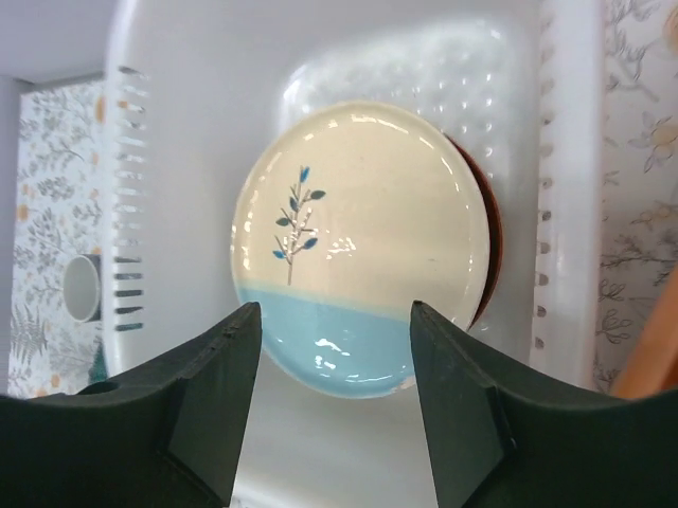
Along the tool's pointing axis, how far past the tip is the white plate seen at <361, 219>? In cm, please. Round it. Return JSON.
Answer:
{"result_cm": 12}
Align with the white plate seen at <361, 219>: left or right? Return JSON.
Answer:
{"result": "right"}
